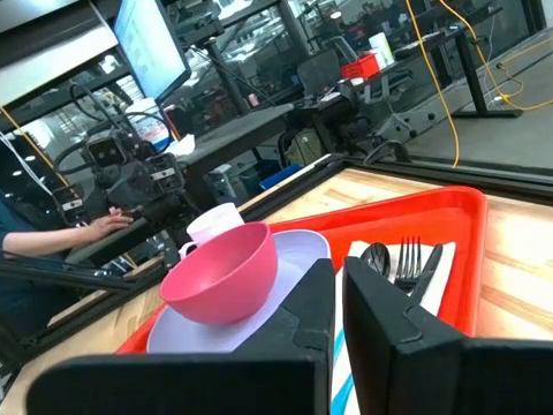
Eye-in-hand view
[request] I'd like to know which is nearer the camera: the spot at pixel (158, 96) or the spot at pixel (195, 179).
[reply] The spot at pixel (195, 179).
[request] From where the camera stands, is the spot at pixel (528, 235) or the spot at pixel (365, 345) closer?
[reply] The spot at pixel (365, 345).
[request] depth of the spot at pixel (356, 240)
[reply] 19.8 inches.
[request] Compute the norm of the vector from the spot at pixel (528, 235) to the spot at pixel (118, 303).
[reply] 26.8 inches.
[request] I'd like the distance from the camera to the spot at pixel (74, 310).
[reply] 30.8 inches.
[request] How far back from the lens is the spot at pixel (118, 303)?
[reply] 28.6 inches.
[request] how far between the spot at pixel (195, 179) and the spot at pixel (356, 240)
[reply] 24.9 inches.
